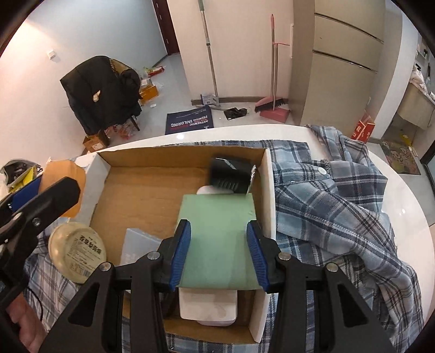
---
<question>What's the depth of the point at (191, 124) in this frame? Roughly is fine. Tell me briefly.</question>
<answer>Looks like 1.4 metres.</answer>
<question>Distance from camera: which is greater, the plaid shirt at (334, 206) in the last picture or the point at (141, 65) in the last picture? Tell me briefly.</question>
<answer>Looks like the point at (141, 65) in the last picture.</answer>
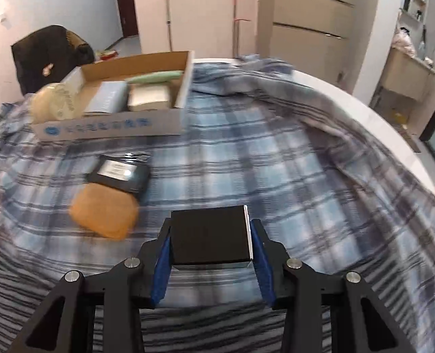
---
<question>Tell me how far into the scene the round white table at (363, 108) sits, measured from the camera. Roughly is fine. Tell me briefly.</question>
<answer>Looks like 0.3 metres.</answer>
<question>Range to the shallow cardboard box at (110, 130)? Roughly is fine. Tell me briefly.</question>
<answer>The depth is 0.2 metres.</answer>
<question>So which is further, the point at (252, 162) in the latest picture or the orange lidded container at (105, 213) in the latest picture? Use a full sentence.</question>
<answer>The point at (252, 162) in the latest picture is further away.</answer>
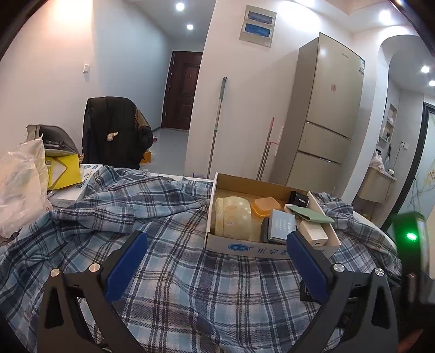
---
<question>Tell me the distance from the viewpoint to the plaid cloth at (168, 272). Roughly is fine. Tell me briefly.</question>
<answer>0.2 metres or so.</answer>
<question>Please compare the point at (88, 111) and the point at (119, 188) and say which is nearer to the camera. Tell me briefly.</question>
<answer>The point at (119, 188) sits closer.</answer>
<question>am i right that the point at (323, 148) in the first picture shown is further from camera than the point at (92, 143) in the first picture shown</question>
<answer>no</answer>
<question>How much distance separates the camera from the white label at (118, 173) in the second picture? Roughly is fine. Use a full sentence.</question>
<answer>The white label at (118, 173) in the second picture sits about 0.2 metres away.</answer>
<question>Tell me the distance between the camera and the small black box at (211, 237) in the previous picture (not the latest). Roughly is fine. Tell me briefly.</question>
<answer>It's roughly 0.1 metres from the lens.</answer>
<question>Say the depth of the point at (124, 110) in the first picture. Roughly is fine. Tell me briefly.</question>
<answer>Close to 1.1 metres.</answer>
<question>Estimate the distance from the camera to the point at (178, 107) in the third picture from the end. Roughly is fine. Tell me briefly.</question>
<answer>I'd estimate 1.6 metres.</answer>
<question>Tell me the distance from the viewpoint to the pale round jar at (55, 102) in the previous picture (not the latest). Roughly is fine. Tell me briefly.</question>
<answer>It's about 0.2 metres away.</answer>
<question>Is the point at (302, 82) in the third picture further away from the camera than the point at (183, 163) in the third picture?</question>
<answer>no</answer>
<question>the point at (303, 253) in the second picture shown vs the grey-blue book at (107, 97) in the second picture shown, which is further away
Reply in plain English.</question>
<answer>Looks like the grey-blue book at (107, 97) in the second picture shown.</answer>
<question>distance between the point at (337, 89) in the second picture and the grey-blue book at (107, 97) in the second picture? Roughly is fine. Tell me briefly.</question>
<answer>Around 0.4 metres.</answer>
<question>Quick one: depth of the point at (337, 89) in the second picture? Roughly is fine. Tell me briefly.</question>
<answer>Its depth is about 0.3 metres.</answer>
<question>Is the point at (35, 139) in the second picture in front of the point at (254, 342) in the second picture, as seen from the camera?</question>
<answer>no</answer>
